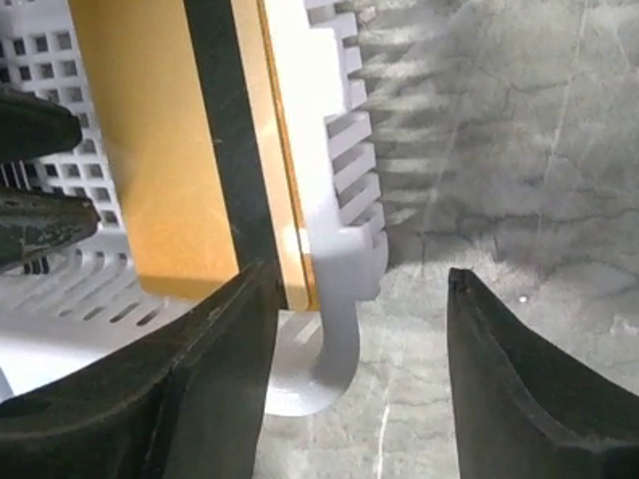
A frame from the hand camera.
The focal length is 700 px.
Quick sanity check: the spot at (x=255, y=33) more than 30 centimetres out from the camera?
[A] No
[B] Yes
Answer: [A] No
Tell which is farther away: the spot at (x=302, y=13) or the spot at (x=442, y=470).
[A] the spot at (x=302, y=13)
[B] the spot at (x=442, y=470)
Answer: [B] the spot at (x=442, y=470)
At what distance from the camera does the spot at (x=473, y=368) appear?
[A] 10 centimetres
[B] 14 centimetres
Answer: [A] 10 centimetres
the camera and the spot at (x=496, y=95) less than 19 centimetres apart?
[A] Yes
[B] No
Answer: [A] Yes
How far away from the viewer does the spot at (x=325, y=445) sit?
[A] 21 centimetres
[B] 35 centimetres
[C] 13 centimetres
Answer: [A] 21 centimetres
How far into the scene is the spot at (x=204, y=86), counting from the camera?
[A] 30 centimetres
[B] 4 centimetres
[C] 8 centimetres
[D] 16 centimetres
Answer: [D] 16 centimetres
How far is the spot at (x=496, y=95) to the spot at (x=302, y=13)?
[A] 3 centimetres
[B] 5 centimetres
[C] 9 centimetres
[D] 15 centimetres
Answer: [B] 5 centimetres
